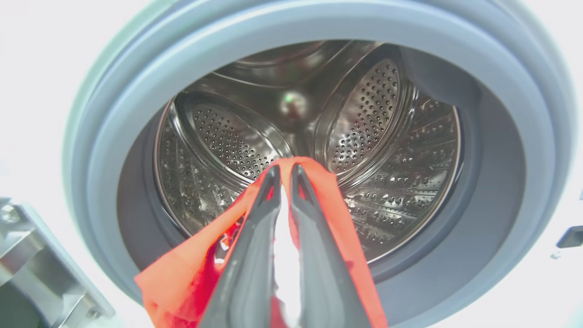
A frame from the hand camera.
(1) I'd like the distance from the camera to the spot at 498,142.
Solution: 15.7 centimeters.
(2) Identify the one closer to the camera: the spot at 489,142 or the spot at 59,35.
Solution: The spot at 59,35.
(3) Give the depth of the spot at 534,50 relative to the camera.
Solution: 9.0 centimeters.
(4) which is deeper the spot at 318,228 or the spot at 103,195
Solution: The spot at 103,195.
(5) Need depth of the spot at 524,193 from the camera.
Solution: 14.6 centimeters.
